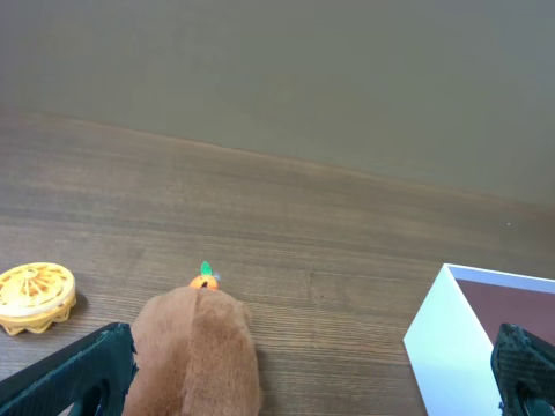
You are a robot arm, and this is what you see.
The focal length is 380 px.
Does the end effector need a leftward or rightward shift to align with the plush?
Left
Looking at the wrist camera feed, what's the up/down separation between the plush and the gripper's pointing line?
Down by 8.2 cm
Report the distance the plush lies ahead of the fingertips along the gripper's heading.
5.5 cm
